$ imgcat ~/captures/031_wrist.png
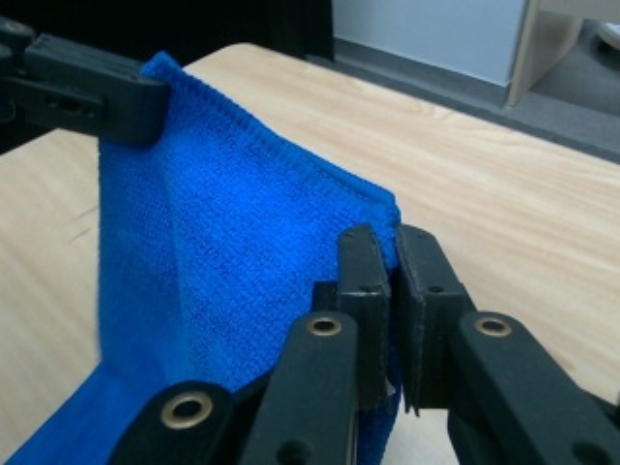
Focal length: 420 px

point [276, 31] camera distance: 136 cm
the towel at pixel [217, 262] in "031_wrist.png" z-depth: 13 cm
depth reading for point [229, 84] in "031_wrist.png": 47 cm
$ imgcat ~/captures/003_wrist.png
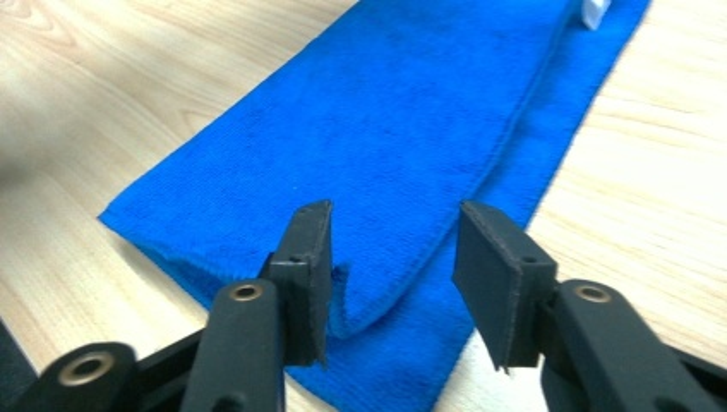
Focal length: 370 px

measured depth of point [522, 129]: 18 cm
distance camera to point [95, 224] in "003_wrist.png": 19 cm
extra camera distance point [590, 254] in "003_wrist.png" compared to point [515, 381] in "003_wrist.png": 2 cm
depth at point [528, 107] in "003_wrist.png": 19 cm
